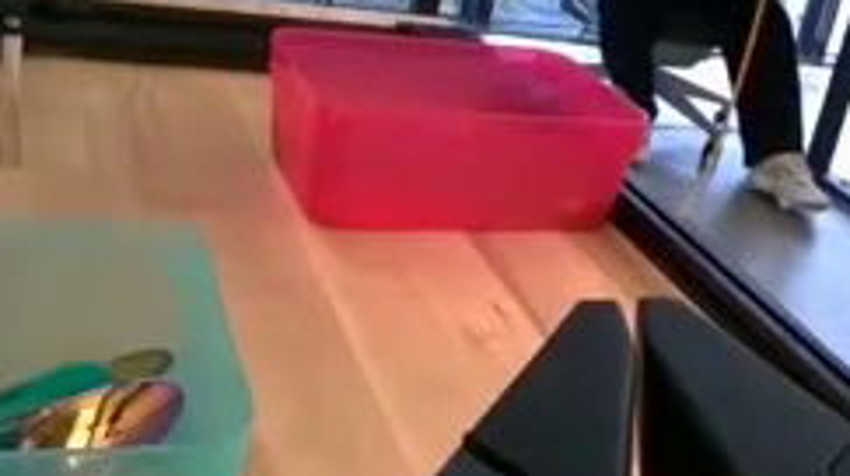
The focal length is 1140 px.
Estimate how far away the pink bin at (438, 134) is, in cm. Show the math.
Real size ~ 19.2 cm
Edges: (273, 126), (637, 143)
Size in pixels = sqrt((637 - 273)**2 + (143 - 126)**2) = 364 px
Depth = focal length * real size / size in pixels = 1140 * 19.2 / 364 = 60.1 cm
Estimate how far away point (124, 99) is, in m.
0.661
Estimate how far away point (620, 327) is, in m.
0.097
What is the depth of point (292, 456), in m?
0.388
